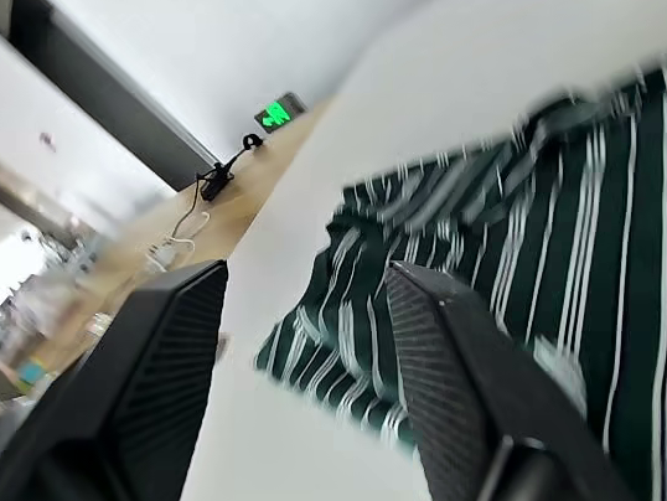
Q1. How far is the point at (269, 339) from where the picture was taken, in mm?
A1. 346 mm

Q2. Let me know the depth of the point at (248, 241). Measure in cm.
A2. 55.7 cm

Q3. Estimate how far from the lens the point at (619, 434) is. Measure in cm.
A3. 14.6 cm

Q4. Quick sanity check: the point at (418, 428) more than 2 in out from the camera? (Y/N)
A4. Y

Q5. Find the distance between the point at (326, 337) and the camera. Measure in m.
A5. 0.285 m

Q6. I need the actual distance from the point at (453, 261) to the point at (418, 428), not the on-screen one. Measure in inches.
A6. 7.5 in

